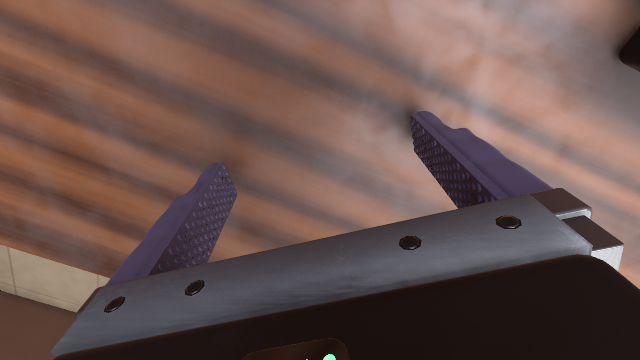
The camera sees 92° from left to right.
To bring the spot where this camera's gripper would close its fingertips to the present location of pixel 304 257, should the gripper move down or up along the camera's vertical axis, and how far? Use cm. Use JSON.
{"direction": "down", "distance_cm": 3.2}

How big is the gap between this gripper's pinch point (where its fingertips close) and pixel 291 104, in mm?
36

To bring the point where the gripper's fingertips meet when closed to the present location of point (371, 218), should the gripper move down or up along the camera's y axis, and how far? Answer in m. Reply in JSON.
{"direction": "down", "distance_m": 0.042}

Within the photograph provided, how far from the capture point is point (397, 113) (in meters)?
0.19

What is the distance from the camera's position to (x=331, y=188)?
215 millimetres

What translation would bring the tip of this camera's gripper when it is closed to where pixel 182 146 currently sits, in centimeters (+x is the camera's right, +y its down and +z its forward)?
(-9.1, -0.9, 2.2)

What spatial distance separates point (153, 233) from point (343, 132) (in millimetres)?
118

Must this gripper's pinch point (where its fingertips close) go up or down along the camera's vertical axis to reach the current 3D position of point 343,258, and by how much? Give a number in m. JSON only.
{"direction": "down", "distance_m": 0.031}

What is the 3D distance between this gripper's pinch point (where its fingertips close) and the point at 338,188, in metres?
0.04

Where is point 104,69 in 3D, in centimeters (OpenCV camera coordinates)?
(-12.8, -6.6, 18.5)

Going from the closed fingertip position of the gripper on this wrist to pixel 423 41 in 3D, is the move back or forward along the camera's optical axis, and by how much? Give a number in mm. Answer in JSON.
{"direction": "back", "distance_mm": 20}

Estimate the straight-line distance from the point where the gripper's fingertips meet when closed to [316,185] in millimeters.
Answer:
35

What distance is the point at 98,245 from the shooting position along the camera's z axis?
0.26 metres

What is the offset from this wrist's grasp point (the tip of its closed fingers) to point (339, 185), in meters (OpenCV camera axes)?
(0.014, 0.018, 0.028)

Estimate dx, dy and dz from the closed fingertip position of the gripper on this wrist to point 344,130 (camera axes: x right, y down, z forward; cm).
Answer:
(1.6, -1.7, 0.8)

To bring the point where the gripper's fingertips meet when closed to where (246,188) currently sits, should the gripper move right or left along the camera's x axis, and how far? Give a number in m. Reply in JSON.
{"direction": "left", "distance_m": 0.051}

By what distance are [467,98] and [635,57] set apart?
7.3 cm

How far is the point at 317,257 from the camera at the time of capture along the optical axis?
0.234ft

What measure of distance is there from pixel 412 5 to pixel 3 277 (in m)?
2.17

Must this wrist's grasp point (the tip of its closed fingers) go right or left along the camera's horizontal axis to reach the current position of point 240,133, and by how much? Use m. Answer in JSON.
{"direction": "left", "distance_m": 0.050}
